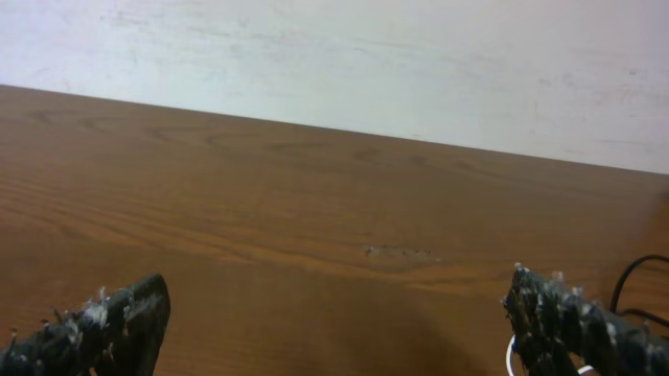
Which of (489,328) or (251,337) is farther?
(489,328)

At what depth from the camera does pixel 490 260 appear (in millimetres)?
363

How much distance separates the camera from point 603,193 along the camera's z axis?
0.519m

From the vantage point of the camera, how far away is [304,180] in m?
0.460

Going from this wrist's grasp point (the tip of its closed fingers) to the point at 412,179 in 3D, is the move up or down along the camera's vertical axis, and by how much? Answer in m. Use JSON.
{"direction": "up", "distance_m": 0.046}

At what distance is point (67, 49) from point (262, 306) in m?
0.612

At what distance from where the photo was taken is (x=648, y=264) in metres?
0.383

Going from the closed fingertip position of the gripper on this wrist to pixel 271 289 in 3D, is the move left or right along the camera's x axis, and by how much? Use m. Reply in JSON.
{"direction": "left", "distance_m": 0.053}

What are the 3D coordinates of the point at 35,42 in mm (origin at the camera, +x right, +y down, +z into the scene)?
(-520, -253, 590)

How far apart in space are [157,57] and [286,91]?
23.1 cm

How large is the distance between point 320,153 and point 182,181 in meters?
0.205

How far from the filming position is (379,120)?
59.1cm

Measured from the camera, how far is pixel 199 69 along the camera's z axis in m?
0.580

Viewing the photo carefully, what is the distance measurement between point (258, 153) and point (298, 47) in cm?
18.6

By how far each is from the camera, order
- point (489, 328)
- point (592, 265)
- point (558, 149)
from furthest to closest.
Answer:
point (558, 149) → point (592, 265) → point (489, 328)

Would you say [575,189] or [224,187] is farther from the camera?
[575,189]

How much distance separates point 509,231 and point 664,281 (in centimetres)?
15.8

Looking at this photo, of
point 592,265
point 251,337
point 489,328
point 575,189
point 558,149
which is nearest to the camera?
point 251,337

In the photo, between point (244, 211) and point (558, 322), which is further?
point (244, 211)

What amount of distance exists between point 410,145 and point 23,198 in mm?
529

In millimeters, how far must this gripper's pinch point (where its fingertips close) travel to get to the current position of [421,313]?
229

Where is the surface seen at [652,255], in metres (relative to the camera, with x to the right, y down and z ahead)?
(0.380, 0.081, 0.398)

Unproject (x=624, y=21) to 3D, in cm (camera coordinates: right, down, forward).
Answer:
(42.2, -23.8, 48.4)

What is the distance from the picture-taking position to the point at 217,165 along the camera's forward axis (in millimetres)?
468

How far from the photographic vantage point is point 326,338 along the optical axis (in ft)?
0.873

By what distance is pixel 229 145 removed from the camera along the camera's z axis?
0.519 metres

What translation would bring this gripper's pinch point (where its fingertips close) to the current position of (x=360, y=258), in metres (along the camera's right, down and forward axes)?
(0.029, 0.038, 0.250)
